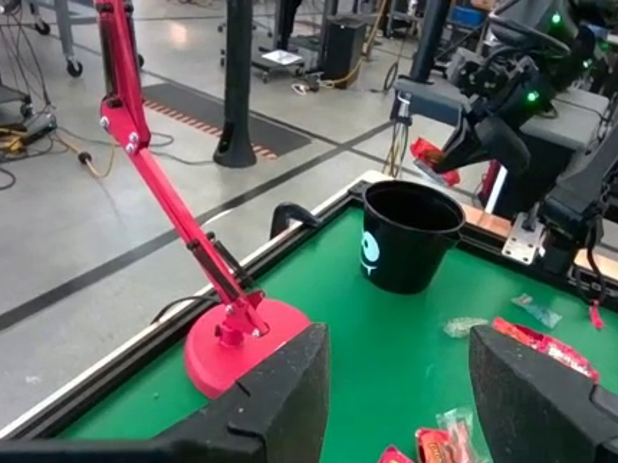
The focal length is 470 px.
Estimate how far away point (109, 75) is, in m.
0.408
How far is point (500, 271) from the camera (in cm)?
76.5
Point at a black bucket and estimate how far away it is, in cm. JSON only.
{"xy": [404, 265], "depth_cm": 63.4}
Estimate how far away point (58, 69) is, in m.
3.476
